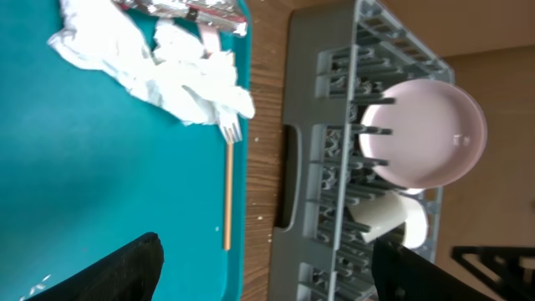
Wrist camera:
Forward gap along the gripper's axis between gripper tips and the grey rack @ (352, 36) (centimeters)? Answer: approximately 28.2 cm
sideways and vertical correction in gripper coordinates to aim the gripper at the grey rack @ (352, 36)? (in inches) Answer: right by 4.0 in, up by 2.1 in
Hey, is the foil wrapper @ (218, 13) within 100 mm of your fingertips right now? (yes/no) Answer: no
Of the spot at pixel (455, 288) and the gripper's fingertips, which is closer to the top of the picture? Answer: the gripper's fingertips
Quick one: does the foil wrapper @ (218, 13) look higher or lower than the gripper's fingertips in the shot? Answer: higher
